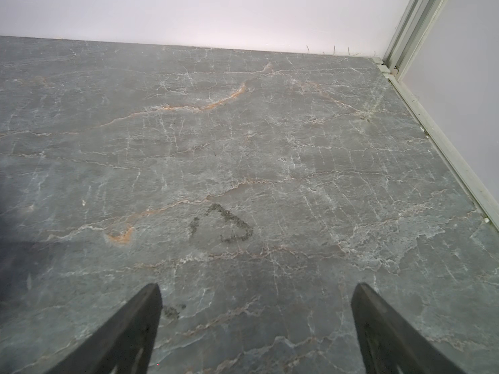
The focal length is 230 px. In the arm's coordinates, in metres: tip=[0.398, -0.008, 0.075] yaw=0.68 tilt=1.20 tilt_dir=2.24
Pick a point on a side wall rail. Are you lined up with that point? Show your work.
Side wall rail: at (488, 200)
Where the gripper would land if lowered vertically: (251, 327)
Gap right in the picture ≈ 0.227 m
Gap up in the picture ≈ 0.102 m
Picture right, in the arm's axes = (cos(yaw), sin(yaw)) = (cos(0.68), sin(0.68)) = (0.778, 0.629)
Picture up, in the arm's axes = (-sin(yaw), cos(yaw)) = (-0.629, 0.778)
Move = gap right · picture right + gap up · picture up = 0.227 · (0.778, 0.629) + 0.102 · (-0.629, 0.778) = (0.112, 0.222) m
Goal = tip + move = (0.398, -0.008) + (0.112, 0.222) = (0.510, 0.214) m
Length of the move = √(0.112² + 0.222²) = 0.249 m
Lined up (within 0.02 m)? 0.249 ≥ 0.02, so no
